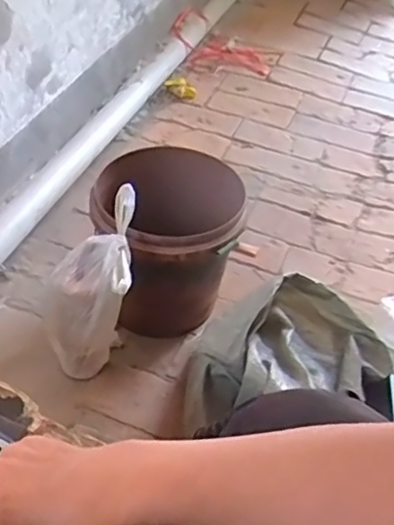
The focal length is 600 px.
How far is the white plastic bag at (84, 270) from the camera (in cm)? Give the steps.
Edge pixels: (127, 183), (71, 378)
Actual size ≈ 33.0 cm
Size in pixels = √((127 − 71)² + (378 − 183)²) = 203 px
Depth = focal length × actual size ÷ size in pixels = 600 × 33.0 ÷ 203 = 97.5 cm
